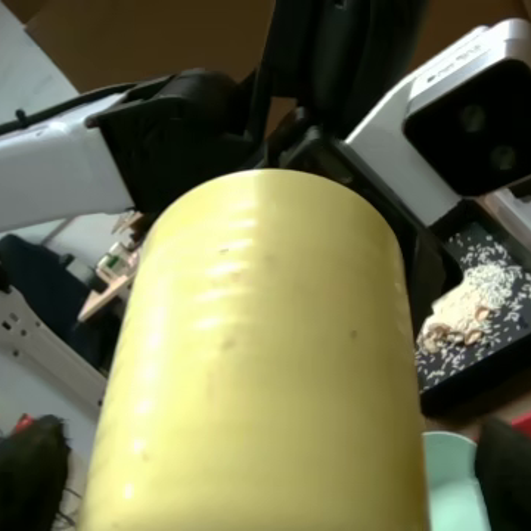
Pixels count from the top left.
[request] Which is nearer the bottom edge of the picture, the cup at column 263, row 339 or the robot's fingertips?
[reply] the robot's fingertips
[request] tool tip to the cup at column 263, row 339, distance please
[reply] 2.5 centimetres
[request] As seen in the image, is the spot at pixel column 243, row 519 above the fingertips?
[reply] no
